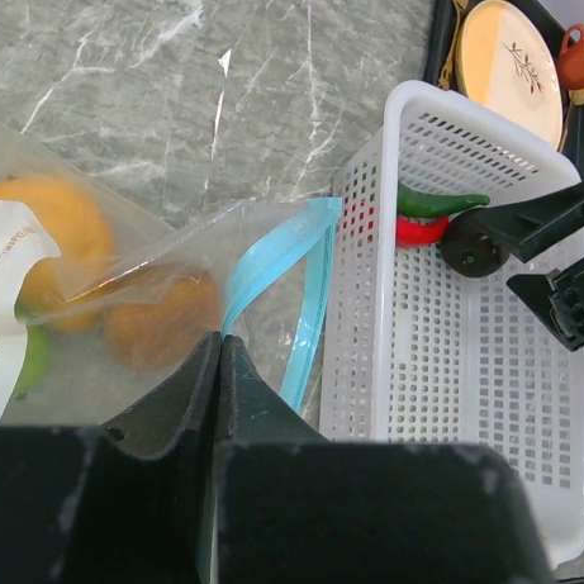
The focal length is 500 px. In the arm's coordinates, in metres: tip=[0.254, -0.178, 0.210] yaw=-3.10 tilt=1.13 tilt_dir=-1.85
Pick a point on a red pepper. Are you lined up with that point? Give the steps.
Red pepper: at (411, 233)
Going straight down, the gripper lands at: (68, 351)
Gap right in the picture: about 0.285 m
Gap up in the picture: about 0.110 m
Picture right, in the arm's axes = (cos(yaw), sin(yaw)) = (cos(-3.10), sin(-3.10)) = (-0.999, -0.042)
Picture up, in the arm's axes = (-sin(yaw), cos(yaw)) = (0.042, -0.999)
Move = gap right * picture right + gap up * picture up = 0.285 * (-0.999, -0.042) + 0.110 * (0.042, -0.999) = (-0.280, -0.122) m
New position = tip + move = (0.254, -0.178) + (-0.280, -0.122) = (-0.026, -0.300) m
Length of the move = sqrt((-0.280)^2 + (-0.122)^2) = 0.305 m
Lined up (within 0.02 m)? 0.305 >= 0.02, so no
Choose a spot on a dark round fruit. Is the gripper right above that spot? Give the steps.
Dark round fruit: at (469, 251)
Going straight down, the gripper lands at: (68, 351)
Gap right in the picture: about 0.346 m
Gap up in the picture: about 0.100 m
Picture right, in the arm's axes = (cos(yaw), sin(yaw)) = (cos(-3.10), sin(-3.10)) = (-0.999, -0.042)
Picture up, in the arm's axes = (-sin(yaw), cos(yaw)) = (0.042, -0.999)
Move = gap right * picture right + gap up * picture up = 0.346 * (-0.999, -0.042) + 0.100 * (0.042, -0.999) = (-0.341, -0.114) m
New position = tip + move = (0.254, -0.178) + (-0.341, -0.114) = (-0.087, -0.292) m
Length of the move = sqrt((-0.341)^2 + (-0.114)^2) = 0.360 m
Lined up (within 0.02 m)? 0.360 >= 0.02, so no
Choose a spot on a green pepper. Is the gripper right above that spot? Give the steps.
Green pepper: at (418, 204)
Going straight down, the gripper lands at: (68, 351)
Gap right in the picture: about 0.295 m
Gap up in the picture: about 0.140 m
Picture right, in the arm's axes = (cos(yaw), sin(yaw)) = (cos(-3.10), sin(-3.10)) = (-0.999, -0.042)
Picture up, in the arm's axes = (-sin(yaw), cos(yaw)) = (0.042, -0.999)
Move = gap right * picture right + gap up * picture up = 0.295 * (-0.999, -0.042) + 0.140 * (0.042, -0.999) = (-0.289, -0.152) m
New position = tip + move = (0.254, -0.178) + (-0.289, -0.152) = (-0.035, -0.330) m
Length of the move = sqrt((-0.289)^2 + (-0.152)^2) = 0.327 m
Lined up (within 0.02 m)? 0.327 >= 0.02, so no
